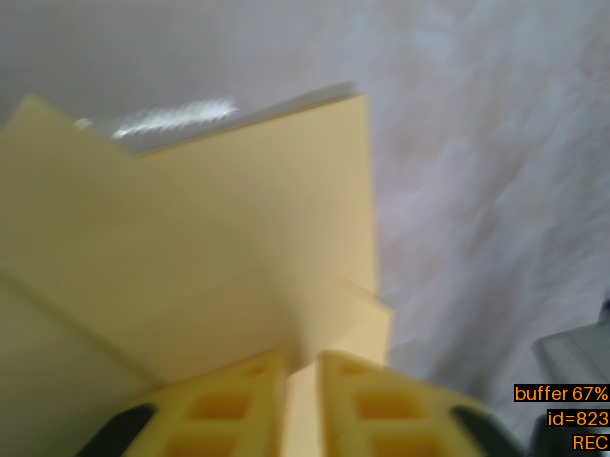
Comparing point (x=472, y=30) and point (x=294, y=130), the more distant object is point (x=472, y=30).
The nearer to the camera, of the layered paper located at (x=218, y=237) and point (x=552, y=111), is the layered paper located at (x=218, y=237).
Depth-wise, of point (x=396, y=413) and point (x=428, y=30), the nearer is point (x=396, y=413).
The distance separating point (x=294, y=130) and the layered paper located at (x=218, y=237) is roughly 2.7 cm.
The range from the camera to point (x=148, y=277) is 6.6 cm.
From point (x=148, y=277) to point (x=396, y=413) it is 5.3 cm.
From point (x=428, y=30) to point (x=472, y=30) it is 2.4 cm.
